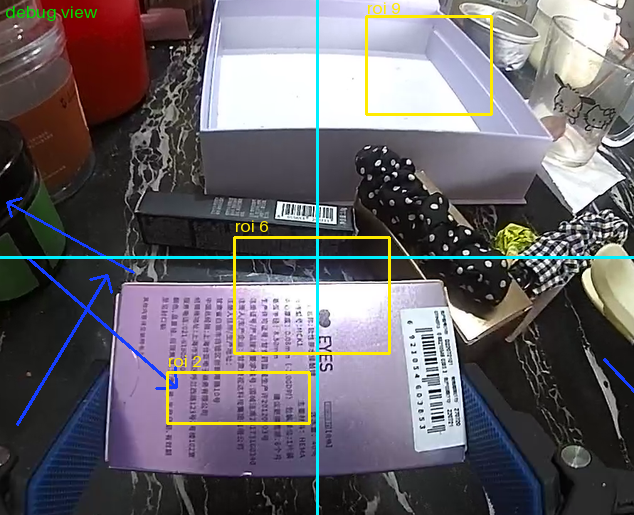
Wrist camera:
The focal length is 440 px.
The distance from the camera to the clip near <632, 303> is 14.7 cm.
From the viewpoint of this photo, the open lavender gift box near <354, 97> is 34.8 cm away.
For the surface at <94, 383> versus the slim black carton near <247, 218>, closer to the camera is the surface at <94, 383>.
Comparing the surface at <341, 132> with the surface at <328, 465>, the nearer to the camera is the surface at <328, 465>.
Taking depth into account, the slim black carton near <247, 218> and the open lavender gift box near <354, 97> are 18.1 cm apart.
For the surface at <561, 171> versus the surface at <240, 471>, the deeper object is the surface at <561, 171>.
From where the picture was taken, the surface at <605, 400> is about 20.1 cm away.
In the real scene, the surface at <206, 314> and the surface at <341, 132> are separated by 14.9 cm, point to point.
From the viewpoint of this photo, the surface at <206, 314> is 10.9 cm away.
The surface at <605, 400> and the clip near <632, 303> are 8.9 cm apart.
